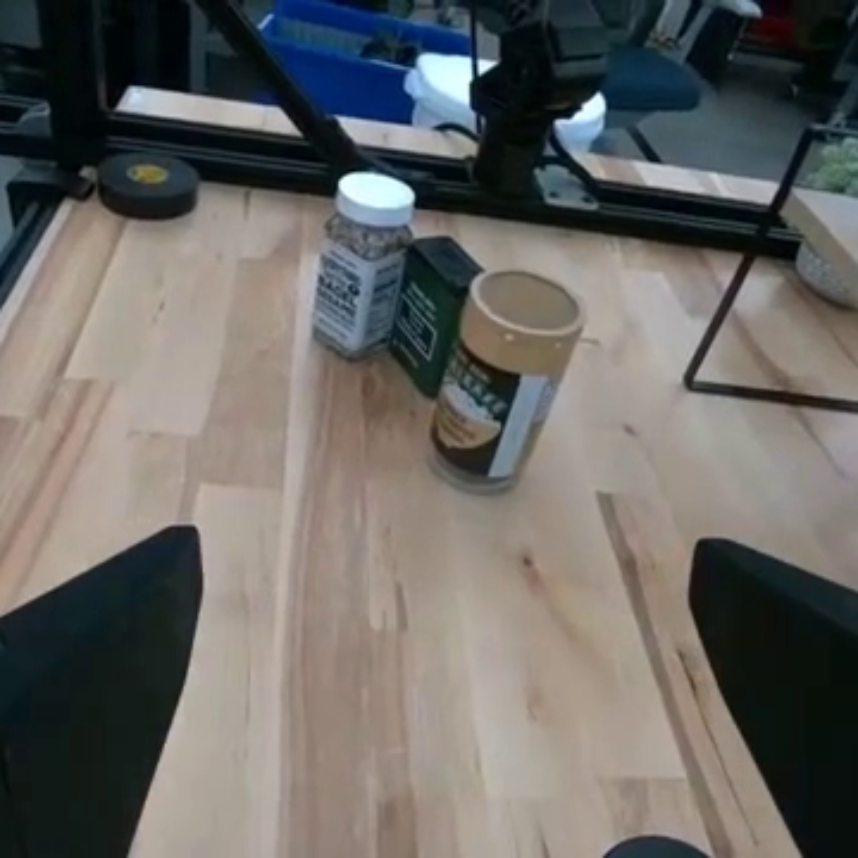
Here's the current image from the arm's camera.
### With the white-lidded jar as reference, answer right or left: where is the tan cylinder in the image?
Right.

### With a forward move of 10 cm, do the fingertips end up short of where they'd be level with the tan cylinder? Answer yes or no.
Yes.

